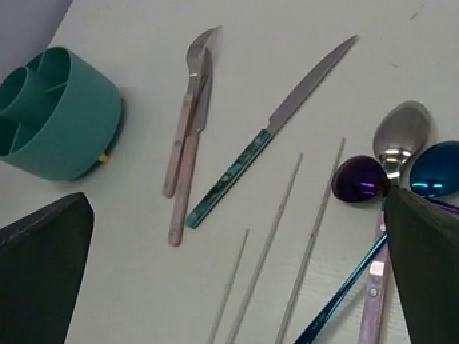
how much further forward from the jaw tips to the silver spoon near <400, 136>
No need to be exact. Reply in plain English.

Around 16 centimetres forward.

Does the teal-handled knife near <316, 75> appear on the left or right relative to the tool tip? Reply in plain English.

Confirmed: right.

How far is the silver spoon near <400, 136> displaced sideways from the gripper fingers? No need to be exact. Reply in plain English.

Looks like 11 centimetres to the right.

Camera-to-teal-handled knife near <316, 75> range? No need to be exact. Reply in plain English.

It's about 48 centimetres away.

